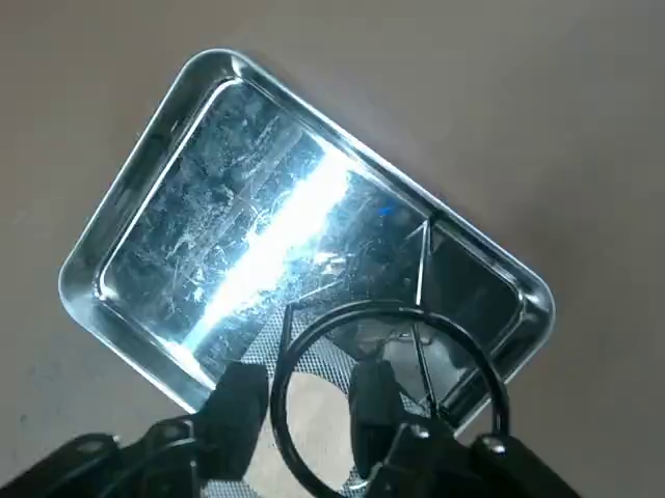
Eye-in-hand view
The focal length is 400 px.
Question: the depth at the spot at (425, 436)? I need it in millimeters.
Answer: 98 mm

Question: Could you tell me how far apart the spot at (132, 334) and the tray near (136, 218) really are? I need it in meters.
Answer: 0.082 m

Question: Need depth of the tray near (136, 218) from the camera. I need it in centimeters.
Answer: 27.6 cm

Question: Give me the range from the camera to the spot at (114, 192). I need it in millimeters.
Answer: 258 mm

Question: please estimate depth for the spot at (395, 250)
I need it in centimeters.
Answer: 25.3 cm

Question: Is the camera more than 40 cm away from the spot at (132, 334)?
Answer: No

